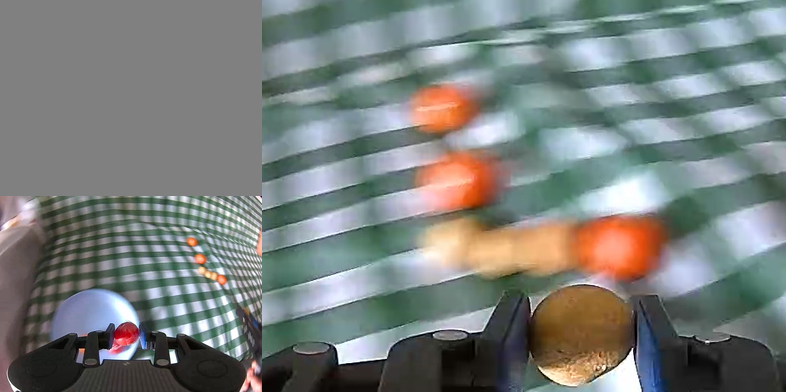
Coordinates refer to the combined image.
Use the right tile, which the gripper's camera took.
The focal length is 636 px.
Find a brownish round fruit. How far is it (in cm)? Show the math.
Location: (580, 336)
Opposite edges: (581, 284), (581, 385)
Span in the image = 385 - 284 = 101 px
True span ≈ 2.2 cm
Distance = focal length · true span / span in the image = 636 · 2.2 / 101 = 13.9 cm
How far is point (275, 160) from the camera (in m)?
0.431
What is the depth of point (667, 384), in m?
0.095
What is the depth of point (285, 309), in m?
0.309
